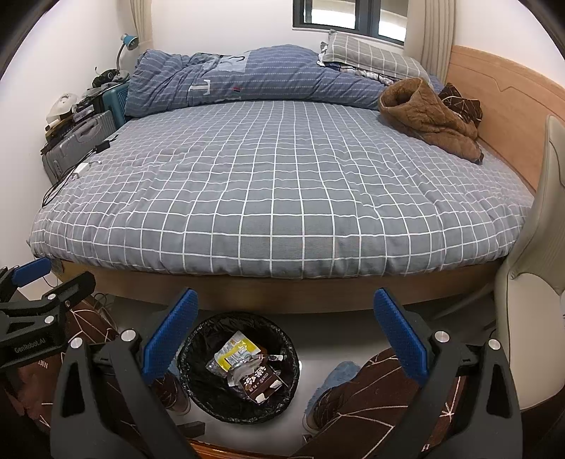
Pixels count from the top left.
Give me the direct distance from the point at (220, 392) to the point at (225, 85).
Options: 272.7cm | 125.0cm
125.0cm
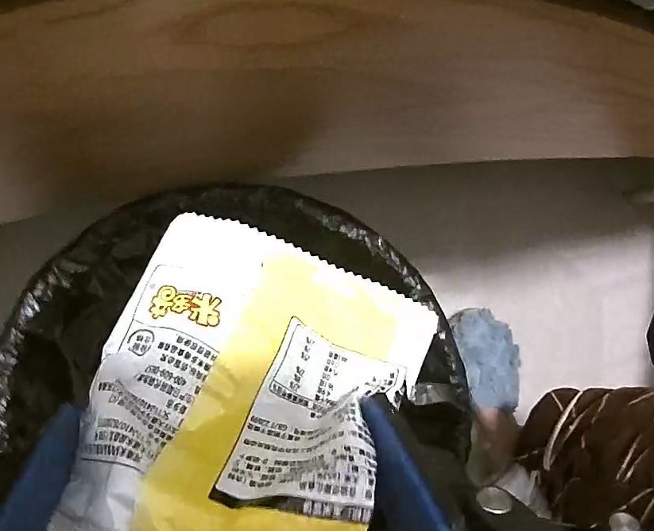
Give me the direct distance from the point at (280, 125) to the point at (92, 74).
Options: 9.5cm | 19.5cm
9.5cm
